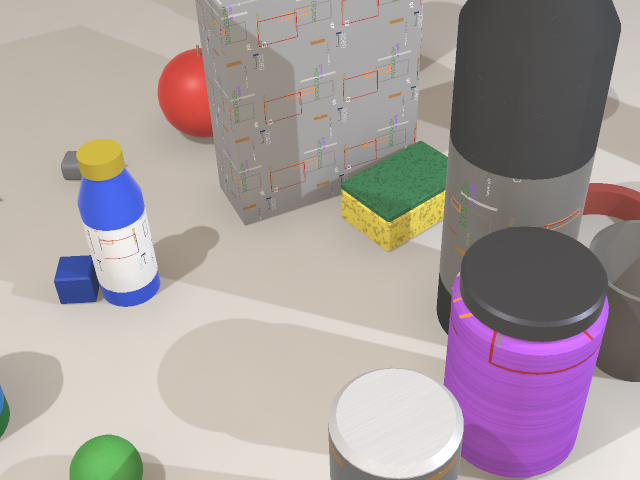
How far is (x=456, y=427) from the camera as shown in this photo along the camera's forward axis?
43.2 centimetres

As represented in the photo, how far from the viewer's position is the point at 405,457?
1.376 ft

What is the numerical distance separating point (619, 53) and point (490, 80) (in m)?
0.490

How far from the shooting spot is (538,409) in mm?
500

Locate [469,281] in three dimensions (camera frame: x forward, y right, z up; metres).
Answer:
(0.484, 0.080, -0.022)

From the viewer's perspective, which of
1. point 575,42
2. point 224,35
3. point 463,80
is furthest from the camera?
point 224,35

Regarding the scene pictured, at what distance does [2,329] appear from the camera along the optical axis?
657mm

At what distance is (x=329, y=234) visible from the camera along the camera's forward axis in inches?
28.50

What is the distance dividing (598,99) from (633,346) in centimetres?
17.0

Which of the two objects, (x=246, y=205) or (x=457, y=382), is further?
(x=246, y=205)

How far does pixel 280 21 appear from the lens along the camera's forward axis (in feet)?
2.077

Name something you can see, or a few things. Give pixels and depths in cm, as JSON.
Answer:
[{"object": "jar", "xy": [524, 347], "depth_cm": 47.1}, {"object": "bottle", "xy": [116, 225], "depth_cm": 61.9}]

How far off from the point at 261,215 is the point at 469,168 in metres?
0.243

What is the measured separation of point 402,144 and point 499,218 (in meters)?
0.228

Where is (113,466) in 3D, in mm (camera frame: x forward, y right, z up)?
(520, -119, -130)

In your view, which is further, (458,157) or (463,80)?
(458,157)

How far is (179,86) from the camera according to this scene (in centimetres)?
77.9

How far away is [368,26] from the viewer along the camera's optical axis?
66.8 centimetres
